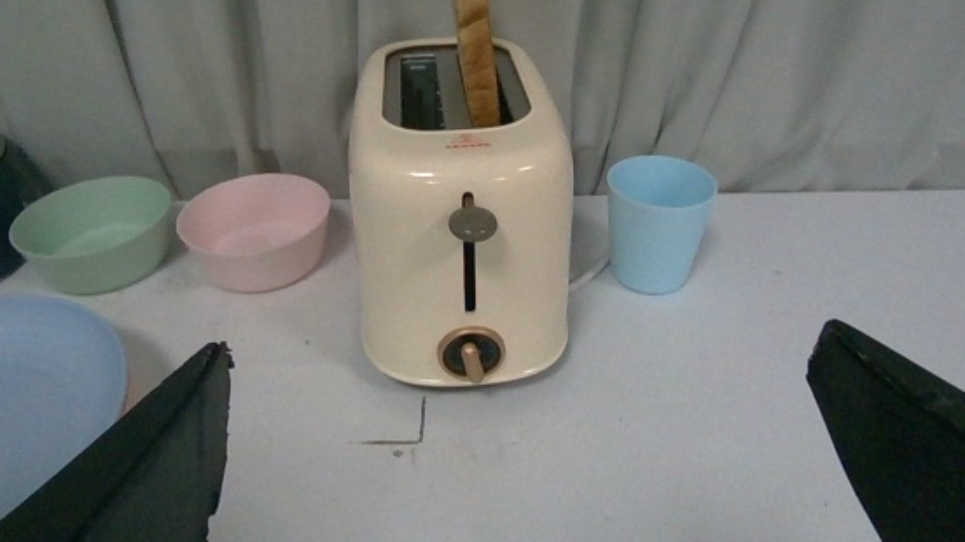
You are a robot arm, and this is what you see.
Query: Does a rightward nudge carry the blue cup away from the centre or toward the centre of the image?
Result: Away from the centre.
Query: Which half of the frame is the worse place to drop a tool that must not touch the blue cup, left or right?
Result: Right.
